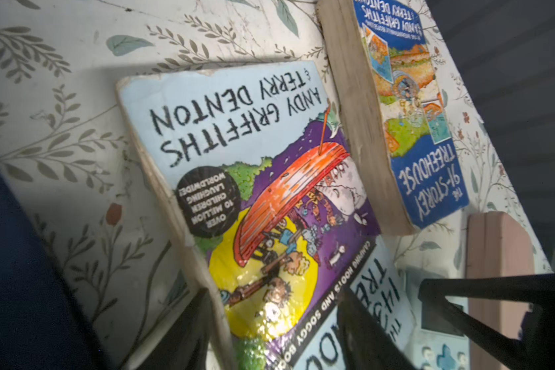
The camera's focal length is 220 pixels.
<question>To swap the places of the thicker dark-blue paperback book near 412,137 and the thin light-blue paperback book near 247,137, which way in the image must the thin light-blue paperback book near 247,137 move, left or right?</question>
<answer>right</answer>
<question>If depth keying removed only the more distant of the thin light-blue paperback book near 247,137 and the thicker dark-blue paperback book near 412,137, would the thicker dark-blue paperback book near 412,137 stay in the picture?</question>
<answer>no</answer>
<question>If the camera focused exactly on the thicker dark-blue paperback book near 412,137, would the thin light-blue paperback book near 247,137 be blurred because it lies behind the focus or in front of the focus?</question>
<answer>in front of the focus</answer>
